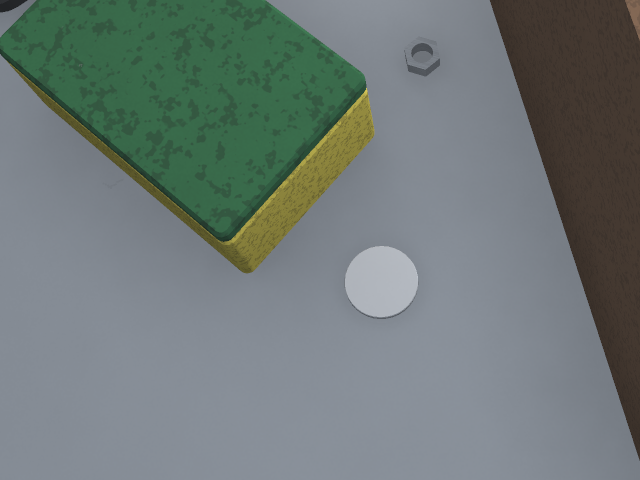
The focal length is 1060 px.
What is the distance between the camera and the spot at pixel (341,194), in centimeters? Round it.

31

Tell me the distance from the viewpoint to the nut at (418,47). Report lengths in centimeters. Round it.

32

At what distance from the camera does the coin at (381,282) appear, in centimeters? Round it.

30

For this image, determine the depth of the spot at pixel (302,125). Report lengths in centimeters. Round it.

27

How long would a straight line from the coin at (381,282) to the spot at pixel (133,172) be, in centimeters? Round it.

8

